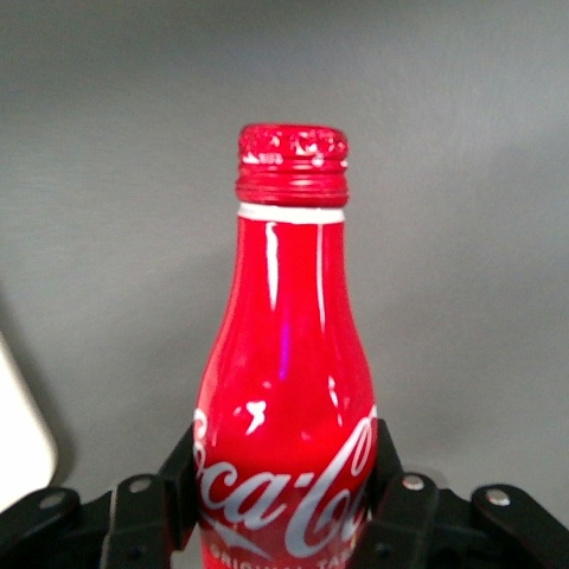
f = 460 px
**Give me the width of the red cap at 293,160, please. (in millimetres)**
18 millimetres

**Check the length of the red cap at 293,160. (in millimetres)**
26 millimetres

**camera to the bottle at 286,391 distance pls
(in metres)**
0.105 metres

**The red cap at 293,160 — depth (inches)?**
4.0 inches

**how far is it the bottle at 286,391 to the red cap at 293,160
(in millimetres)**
53 millimetres

